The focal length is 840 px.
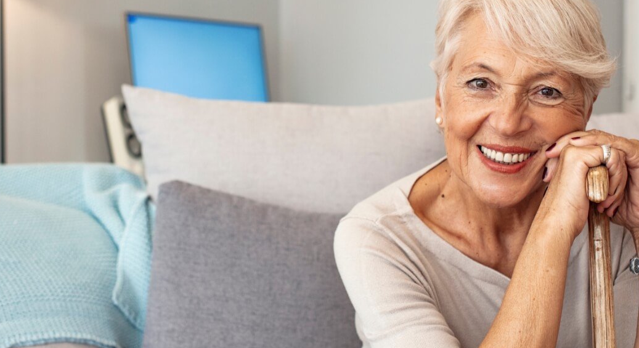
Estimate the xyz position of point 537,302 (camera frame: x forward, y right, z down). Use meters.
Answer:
(1.08, 0.28, 0.16)

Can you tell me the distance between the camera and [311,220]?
1.49 meters

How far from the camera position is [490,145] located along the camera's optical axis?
120 cm

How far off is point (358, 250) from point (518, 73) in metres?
0.33

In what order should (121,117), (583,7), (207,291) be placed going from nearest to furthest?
(583,7) → (207,291) → (121,117)

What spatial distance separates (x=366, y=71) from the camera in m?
3.63

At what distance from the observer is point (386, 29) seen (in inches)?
139

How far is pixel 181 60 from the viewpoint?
117 inches

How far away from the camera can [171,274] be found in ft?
4.64

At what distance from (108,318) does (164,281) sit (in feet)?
0.48

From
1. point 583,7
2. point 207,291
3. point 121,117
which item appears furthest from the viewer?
point 121,117

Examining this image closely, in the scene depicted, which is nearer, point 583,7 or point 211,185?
point 583,7

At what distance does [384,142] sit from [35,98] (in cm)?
155

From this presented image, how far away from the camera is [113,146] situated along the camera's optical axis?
2.73m

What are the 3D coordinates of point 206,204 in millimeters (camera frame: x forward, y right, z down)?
(1442, -196, 53)

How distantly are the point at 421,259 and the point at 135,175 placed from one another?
80 cm

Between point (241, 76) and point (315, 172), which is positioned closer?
point (315, 172)

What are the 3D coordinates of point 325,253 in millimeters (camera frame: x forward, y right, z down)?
(1454, 9, 138)

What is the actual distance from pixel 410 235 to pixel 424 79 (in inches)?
87.9

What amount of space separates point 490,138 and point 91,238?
787 mm

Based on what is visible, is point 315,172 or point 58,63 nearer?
point 315,172

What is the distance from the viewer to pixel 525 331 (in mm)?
1059

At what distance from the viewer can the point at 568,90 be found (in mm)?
1186
